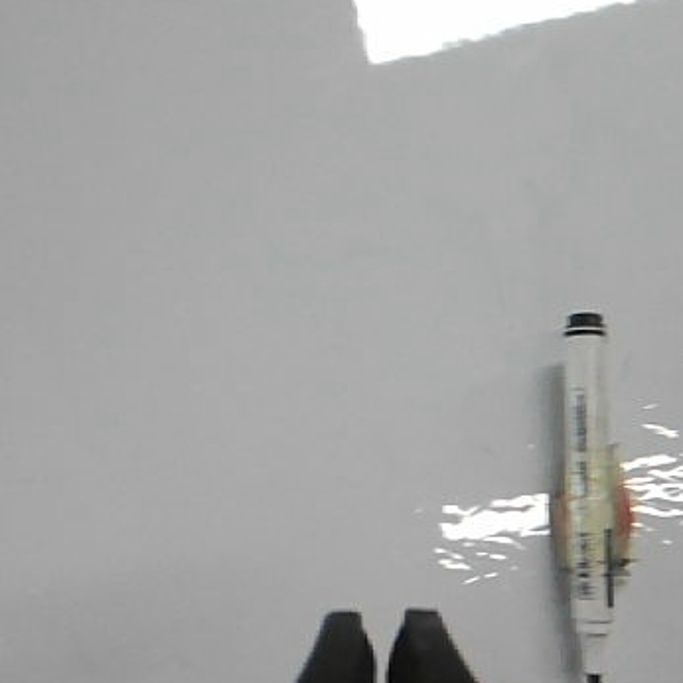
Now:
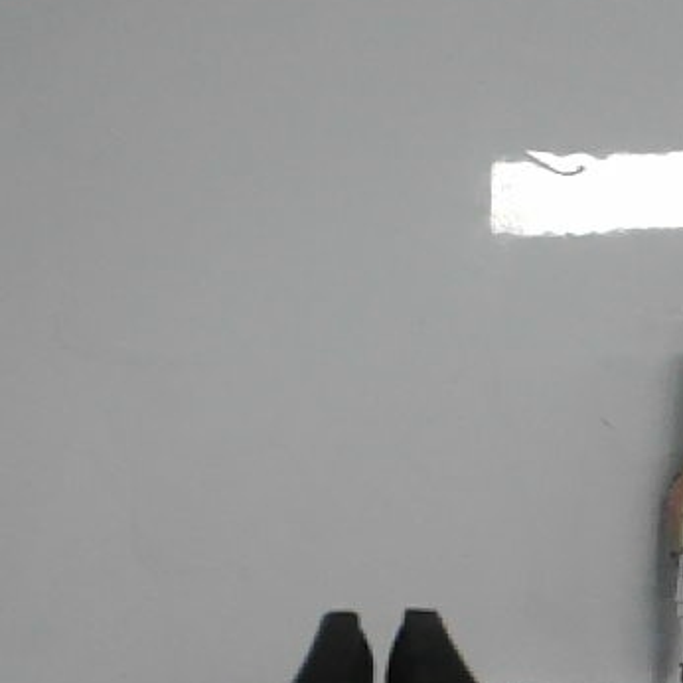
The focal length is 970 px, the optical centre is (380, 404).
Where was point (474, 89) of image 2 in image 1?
[306, 127]
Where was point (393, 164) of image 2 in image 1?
[241, 225]
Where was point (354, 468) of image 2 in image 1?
[266, 544]
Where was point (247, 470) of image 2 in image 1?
[167, 567]
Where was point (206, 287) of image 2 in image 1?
[86, 392]
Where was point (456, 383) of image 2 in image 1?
[345, 441]
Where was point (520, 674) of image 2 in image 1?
out of view
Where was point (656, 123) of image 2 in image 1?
[490, 129]
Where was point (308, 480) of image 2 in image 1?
[226, 565]
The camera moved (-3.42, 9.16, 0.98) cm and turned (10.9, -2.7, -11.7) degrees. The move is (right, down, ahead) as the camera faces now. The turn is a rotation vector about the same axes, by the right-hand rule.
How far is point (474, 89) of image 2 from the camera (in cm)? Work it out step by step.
Match in image 1: (306, 127)
Lens distortion: small
With the camera's turn undone = (306, 127) rotated by (-10.9, 2.7, 11.7) degrees = (391, 313)
Shift in y = 313 - 89 = 224 px
Pixels from centre = 313 - 404 = -91 px
Depth = (focal length * move down - pixels from centre * move ahead) / shift = (970 * 9.16 - (-91) * 0.98) / 224 = (8885.2 - (-89.18)) / 224 = 8974.38 / 224 = 40.1 cm
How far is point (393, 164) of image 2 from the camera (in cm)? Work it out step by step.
Match in image 1: (241, 225)
Lens distortion: small
With the camera's turn undone = (241, 225) rotated by (-10.9, 2.7, 11.7) degrees = (309, 392)
Shift in y = 392 - 164 = 228 px
Pixels from centre = 392 - 404 = -12 px
Depth = (focal length * move down - pixels from centre * move ahead) / shift = (970 * 9.16 - (-12) * 0.98) / 228 = (8885.2 - (-11.76)) / 228 = 8896.96 / 228 = 39.0 cm
